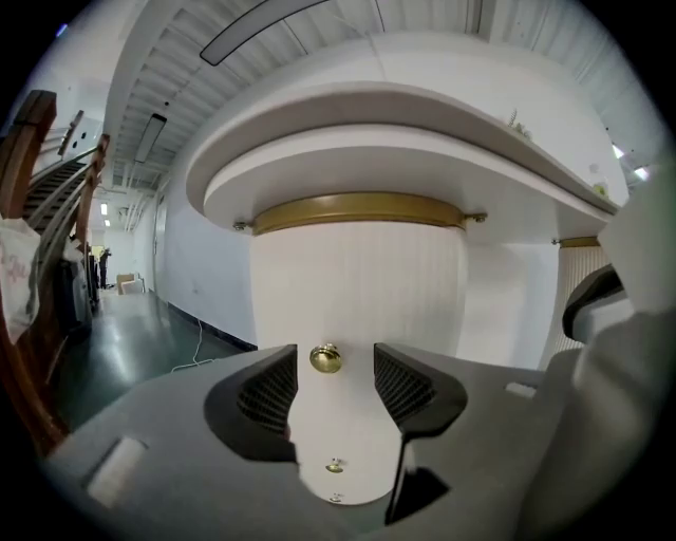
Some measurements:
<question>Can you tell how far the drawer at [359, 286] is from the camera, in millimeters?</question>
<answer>Estimated at 121 millimeters.</answer>
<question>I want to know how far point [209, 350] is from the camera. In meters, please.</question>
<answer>I'd say 0.927 meters.</answer>
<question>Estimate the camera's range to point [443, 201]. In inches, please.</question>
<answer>4.9 inches or so.</answer>
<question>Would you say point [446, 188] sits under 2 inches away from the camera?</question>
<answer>No</answer>
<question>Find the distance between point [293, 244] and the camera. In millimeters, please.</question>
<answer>It's about 132 millimeters away.</answer>
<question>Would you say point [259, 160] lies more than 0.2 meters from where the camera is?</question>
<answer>No</answer>
